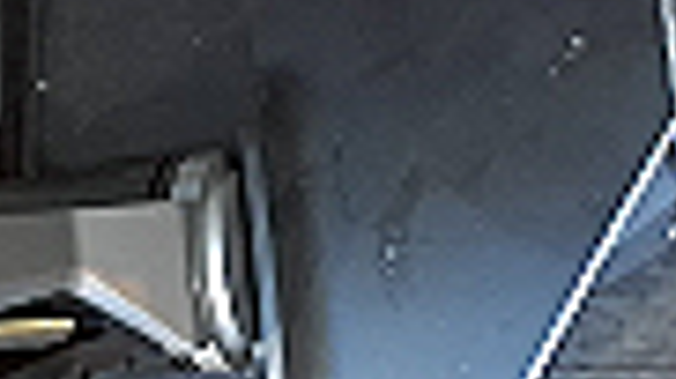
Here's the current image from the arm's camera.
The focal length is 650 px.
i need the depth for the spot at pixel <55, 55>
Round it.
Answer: Maybe 48 cm.
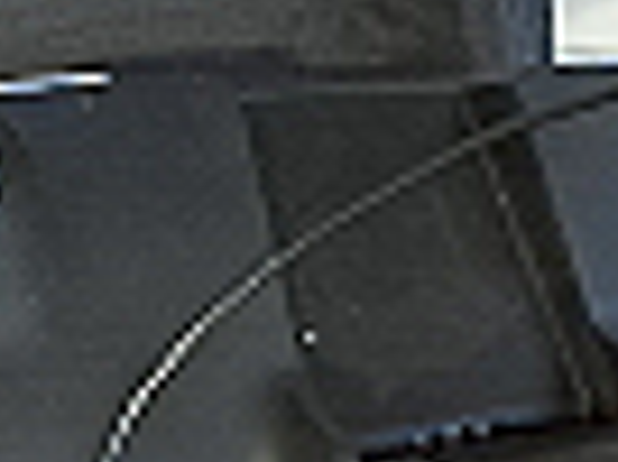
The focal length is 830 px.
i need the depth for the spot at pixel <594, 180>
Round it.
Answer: Maybe 57 cm.
